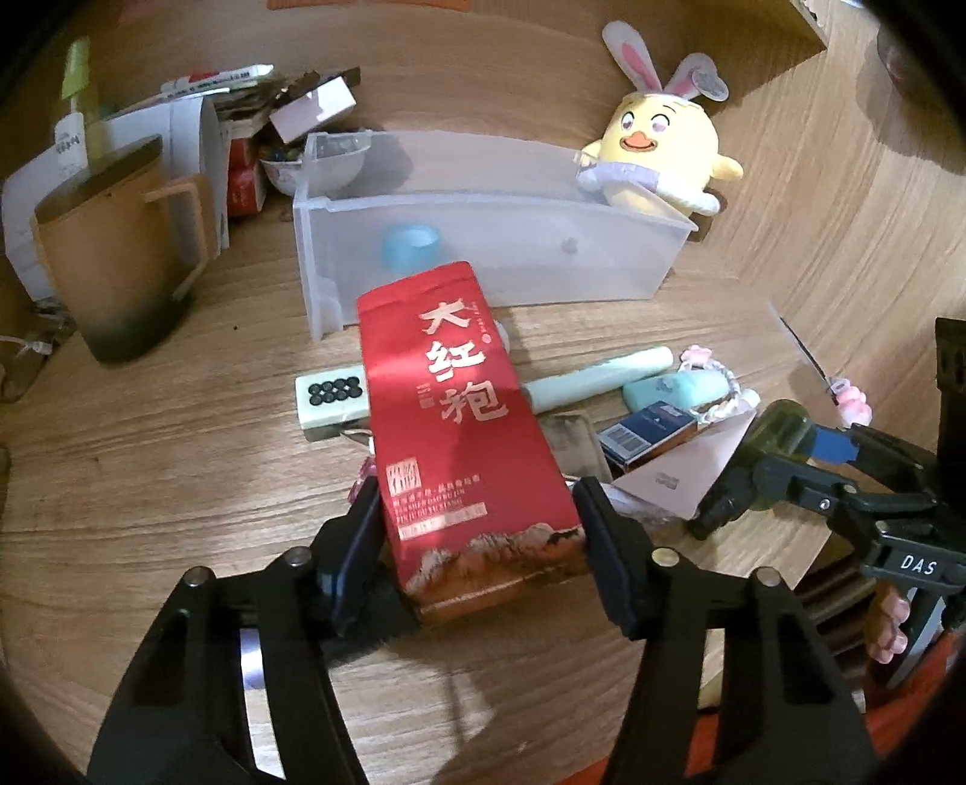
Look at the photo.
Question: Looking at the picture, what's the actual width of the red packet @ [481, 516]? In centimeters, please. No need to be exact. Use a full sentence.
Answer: The red packet @ [481, 516] measures 5cm across.

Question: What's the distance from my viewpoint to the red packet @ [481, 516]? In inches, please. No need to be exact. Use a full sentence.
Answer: The red packet @ [481, 516] sits 4in from the camera.

